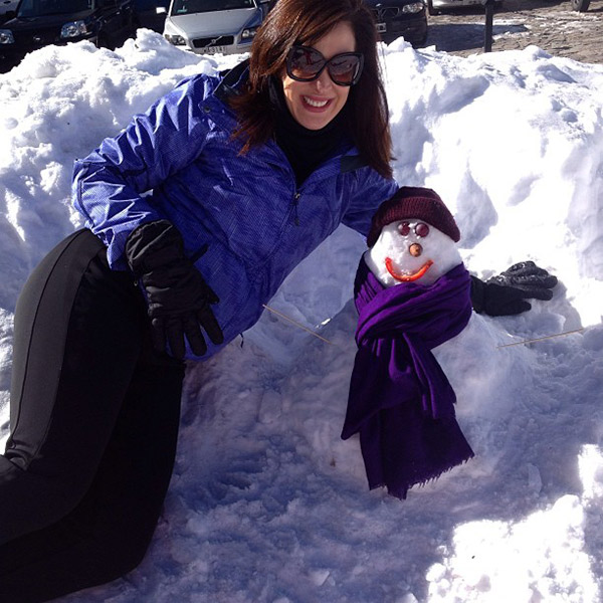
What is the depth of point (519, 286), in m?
3.230
